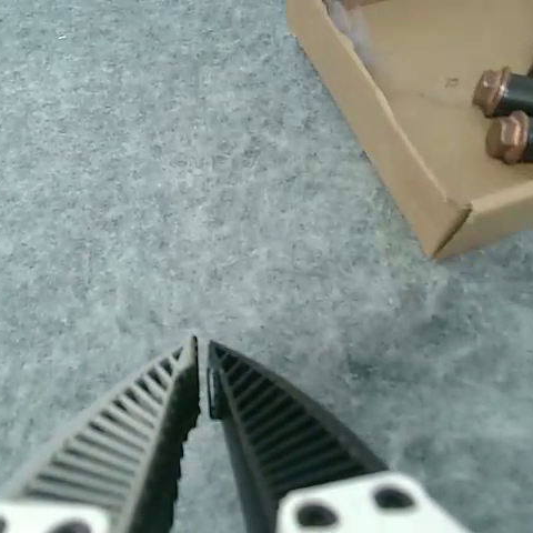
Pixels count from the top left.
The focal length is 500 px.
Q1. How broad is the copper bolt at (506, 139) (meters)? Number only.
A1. 0.019

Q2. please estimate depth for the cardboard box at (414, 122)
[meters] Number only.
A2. 0.246

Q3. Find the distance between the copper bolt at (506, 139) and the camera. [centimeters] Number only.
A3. 22.3

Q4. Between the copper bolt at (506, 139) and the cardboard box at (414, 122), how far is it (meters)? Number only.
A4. 0.042

